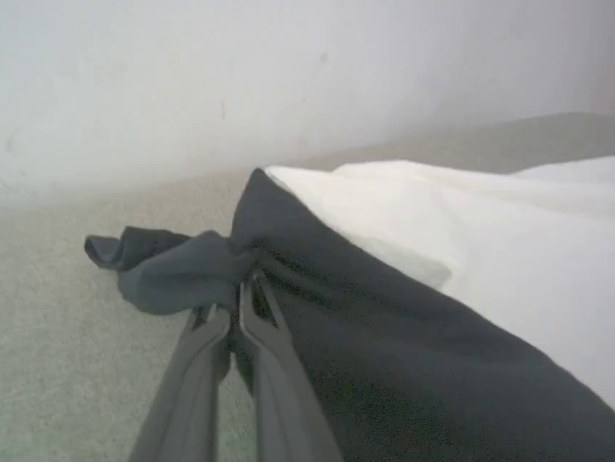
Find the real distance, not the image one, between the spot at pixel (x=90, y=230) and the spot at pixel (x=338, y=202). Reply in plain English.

My estimate is 17.5 cm.

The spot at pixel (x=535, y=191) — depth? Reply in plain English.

Roughly 27.3 cm from the viewpoint.

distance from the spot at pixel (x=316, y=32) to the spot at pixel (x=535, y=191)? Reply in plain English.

Around 27.1 cm.

